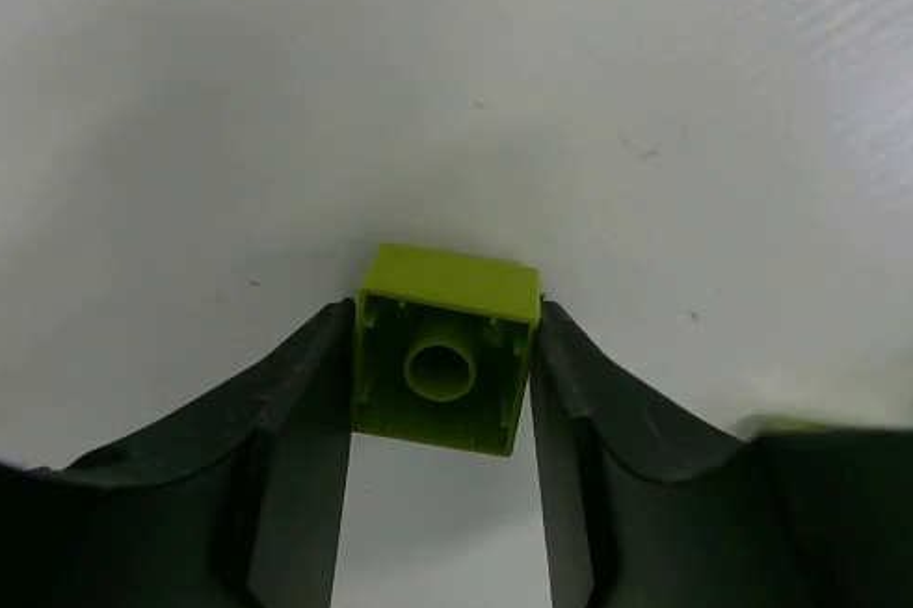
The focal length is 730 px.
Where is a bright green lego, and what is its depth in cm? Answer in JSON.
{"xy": [445, 320], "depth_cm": 13.6}
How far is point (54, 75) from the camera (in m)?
0.134
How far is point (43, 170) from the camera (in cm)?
14.2
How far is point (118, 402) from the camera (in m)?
0.163
